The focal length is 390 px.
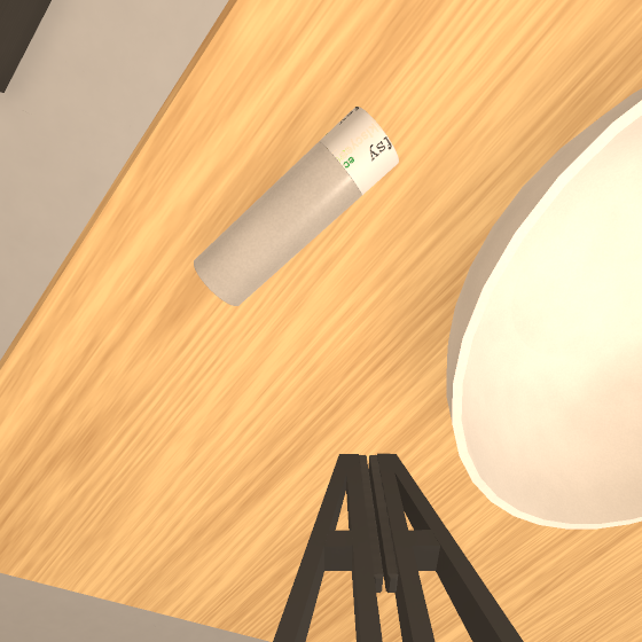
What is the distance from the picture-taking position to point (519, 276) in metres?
0.16

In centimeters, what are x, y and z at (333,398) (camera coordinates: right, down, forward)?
(0.5, 3.5, 17.6)

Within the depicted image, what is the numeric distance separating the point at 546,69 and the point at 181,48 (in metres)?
0.81

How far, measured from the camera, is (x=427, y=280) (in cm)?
15.7

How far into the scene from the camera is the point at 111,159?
31.14 inches

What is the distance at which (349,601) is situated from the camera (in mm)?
251

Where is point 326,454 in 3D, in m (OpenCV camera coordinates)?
(0.003, 0.065, 0.191)

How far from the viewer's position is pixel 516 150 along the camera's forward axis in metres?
0.14

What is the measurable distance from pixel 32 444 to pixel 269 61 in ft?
0.56

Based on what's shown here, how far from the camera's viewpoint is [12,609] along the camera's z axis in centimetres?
133.3

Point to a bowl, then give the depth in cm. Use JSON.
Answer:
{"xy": [558, 338], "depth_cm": 17.7}

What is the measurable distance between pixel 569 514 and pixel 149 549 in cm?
19.6

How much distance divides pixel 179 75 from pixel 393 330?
80.6 centimetres

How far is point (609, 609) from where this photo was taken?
1.037ft

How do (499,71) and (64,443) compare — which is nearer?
(499,71)

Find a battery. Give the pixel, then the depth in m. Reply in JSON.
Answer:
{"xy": [297, 208], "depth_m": 0.116}

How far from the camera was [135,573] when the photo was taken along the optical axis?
0.21 metres

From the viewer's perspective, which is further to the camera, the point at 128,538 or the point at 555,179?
the point at 128,538

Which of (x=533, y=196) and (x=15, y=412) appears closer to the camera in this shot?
(x=533, y=196)
